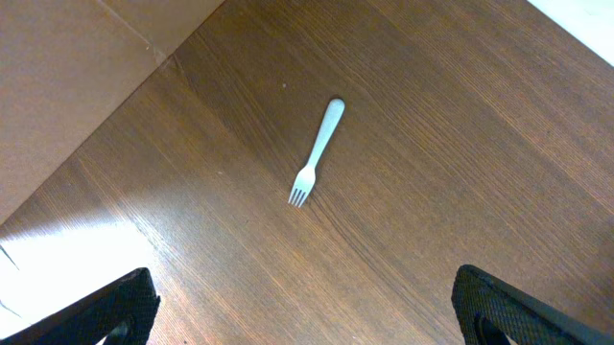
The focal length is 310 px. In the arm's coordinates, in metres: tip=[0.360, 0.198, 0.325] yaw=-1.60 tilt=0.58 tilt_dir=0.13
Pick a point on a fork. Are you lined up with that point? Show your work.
Fork: at (305, 177)
Going straight down, the gripper lands at: (331, 226)
Error right in the image ≈ -0.036 m
Error up in the image ≈ 0.068 m
Image right, in the arm's axes = (cos(yaw), sin(yaw)) = (cos(-1.60), sin(-1.60)) = (-0.029, -1.000)
Image up, in the arm's axes = (-sin(yaw), cos(yaw)) = (1.000, -0.029)
Move = error right · image right + error up · image up = -0.036 · (-0.029, -1.000) + 0.068 · (1.000, -0.029) = (0.069, 0.034) m
Goal = tip + move = (0.360, 0.198) + (0.069, 0.034) = (0.429, 0.232) m
Length of the move = √(0.069² + 0.034²) = 0.077 m
Lined up (within 0.02 m)? 0.077 ≥ 0.02, so no
